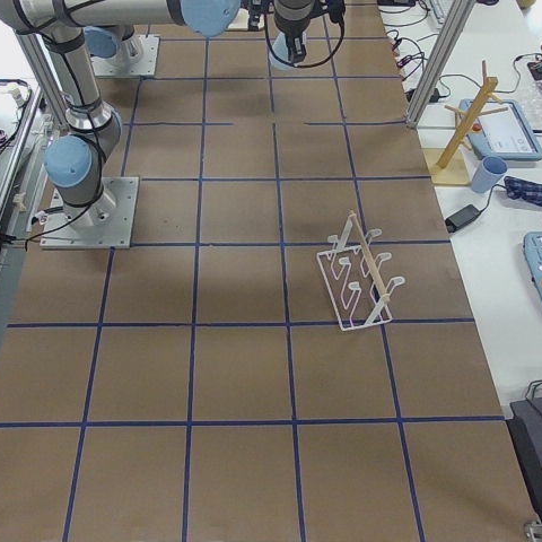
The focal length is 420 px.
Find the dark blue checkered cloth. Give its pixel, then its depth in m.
(530, 192), 1.306 m
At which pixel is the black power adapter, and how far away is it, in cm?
(453, 221), 127.7 cm
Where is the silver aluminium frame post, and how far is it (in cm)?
(455, 23), 110.1 cm
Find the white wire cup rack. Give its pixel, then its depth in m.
(351, 269), 1.140 m
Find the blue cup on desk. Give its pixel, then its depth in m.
(488, 173), 1.290 m
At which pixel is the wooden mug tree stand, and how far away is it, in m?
(447, 164), 1.391 m
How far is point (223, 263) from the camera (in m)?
1.153
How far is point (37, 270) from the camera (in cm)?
114.4
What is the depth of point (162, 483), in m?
0.888
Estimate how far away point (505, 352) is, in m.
1.095
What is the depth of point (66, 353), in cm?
102.8
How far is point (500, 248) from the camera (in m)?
1.259
